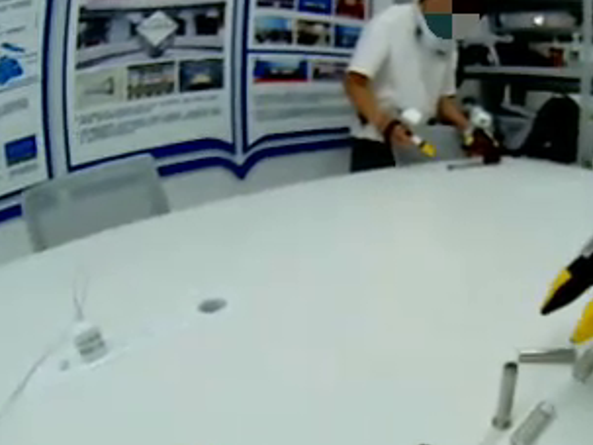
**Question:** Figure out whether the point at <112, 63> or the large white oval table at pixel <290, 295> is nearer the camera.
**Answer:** The large white oval table at pixel <290, 295>

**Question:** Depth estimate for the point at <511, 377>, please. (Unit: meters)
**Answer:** 0.25 meters

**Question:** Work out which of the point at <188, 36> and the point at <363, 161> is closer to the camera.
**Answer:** The point at <363, 161>

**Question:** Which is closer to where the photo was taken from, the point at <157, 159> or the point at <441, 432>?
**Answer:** The point at <441, 432>

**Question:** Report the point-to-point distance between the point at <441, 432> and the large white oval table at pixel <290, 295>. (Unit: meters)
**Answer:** 0.30 meters

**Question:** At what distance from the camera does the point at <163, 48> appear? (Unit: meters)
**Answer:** 2.01 meters

